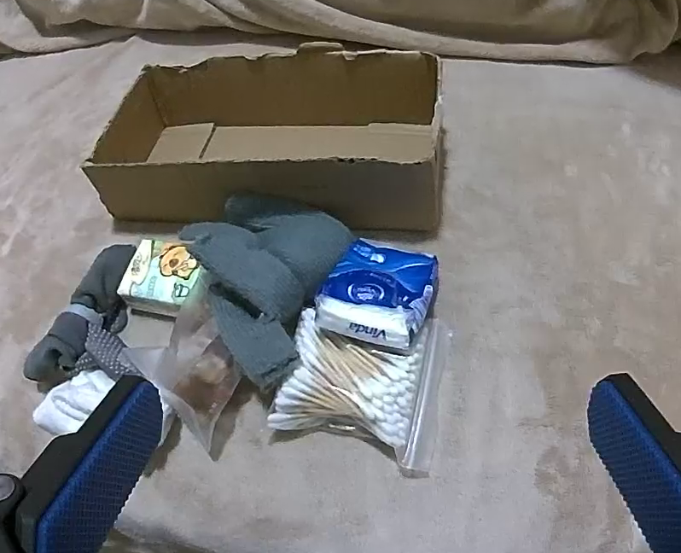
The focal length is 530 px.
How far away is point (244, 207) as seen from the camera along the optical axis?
1.122 feet

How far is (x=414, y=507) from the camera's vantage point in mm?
265

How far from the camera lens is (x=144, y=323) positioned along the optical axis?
34.6 centimetres

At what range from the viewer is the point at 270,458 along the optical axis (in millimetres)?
289

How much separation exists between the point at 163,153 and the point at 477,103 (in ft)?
0.920

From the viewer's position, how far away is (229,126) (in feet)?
1.453

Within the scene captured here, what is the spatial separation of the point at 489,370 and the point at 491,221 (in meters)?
0.112

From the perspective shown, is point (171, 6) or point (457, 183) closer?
point (457, 183)

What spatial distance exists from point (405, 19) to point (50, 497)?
50.2 cm

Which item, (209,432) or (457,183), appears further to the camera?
(457,183)

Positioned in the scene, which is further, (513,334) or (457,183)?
(457,183)

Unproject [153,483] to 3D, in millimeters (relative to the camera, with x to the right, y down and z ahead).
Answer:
(-115, 128, 292)

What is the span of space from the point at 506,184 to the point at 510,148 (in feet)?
0.141

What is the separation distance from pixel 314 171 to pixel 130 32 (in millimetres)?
469

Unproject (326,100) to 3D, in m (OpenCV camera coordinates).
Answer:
(-0.012, -0.142, 0.408)

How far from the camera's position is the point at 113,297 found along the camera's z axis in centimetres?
33.7

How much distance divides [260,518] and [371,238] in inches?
7.65

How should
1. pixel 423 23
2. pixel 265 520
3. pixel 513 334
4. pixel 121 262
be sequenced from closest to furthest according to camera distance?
pixel 265 520, pixel 513 334, pixel 121 262, pixel 423 23

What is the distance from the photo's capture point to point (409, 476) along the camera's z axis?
10.75 inches

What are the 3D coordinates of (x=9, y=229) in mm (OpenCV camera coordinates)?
(-306, -36, 416)

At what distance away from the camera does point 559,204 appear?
1.164 ft

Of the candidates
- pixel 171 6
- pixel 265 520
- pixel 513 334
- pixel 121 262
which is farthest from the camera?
pixel 171 6

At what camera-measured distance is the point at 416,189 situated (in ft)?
1.031
